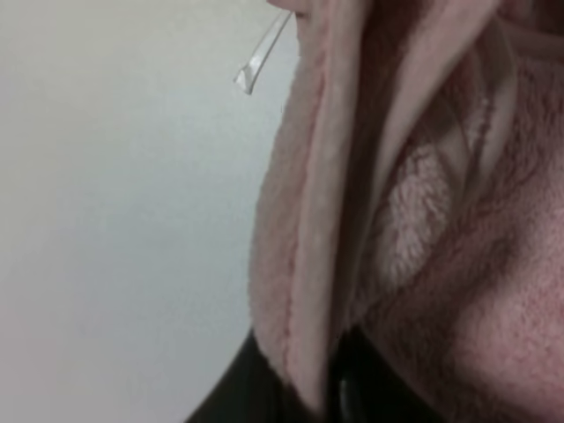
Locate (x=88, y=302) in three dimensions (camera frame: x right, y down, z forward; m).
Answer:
(-0.080, 0.037, 0.222)

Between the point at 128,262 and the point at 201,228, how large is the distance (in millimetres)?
35

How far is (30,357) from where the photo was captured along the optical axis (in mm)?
233

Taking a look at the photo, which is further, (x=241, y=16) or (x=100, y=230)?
(x=100, y=230)

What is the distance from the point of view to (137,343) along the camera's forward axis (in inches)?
8.48

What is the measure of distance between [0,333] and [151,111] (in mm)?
121

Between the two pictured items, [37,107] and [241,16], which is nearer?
[241,16]

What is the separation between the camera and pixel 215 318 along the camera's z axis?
0.204 m

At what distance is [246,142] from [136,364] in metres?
0.099

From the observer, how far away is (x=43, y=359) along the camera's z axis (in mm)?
230

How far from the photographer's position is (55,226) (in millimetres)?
226

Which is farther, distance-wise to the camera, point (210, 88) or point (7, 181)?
point (7, 181)

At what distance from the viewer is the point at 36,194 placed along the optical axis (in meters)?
0.228

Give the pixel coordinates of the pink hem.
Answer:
(309,291)

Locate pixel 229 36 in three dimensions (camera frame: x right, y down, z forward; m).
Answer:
(-0.020, -0.065, 0.197)

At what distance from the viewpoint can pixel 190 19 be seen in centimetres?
20.2

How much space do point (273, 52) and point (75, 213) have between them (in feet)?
0.344

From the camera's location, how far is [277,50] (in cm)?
19.2
